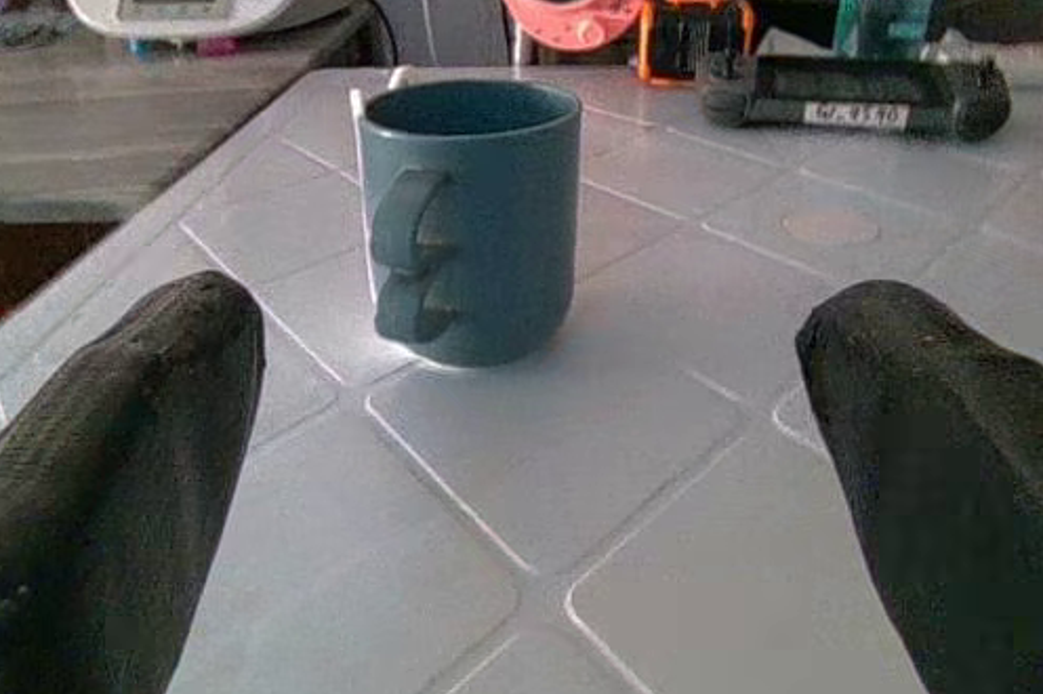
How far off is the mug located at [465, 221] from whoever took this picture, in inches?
10.4 inches
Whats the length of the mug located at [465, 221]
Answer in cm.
10.9 centimeters
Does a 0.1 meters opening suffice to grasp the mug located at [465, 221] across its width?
Yes
